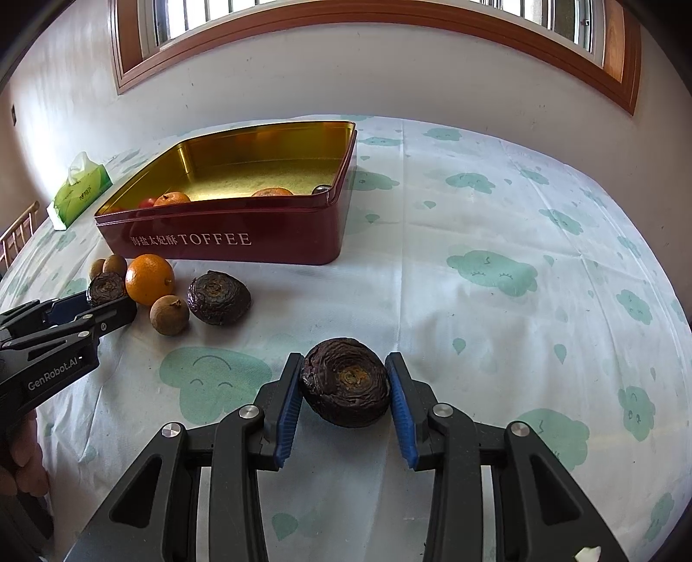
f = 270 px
Give me the depth of the point at column 234, row 190. -> Approximately 24.9 cm
For this image, determine the depth of the point at column 456, row 333. -> Approximately 13.9 cm
Quick one: the point at column 216, row 480 nearer the lens than the point at column 351, row 183? -> Yes
Please compare the point at column 413, row 175 and the point at column 382, row 336 and say which is nearer to the camera. -> The point at column 382, row 336
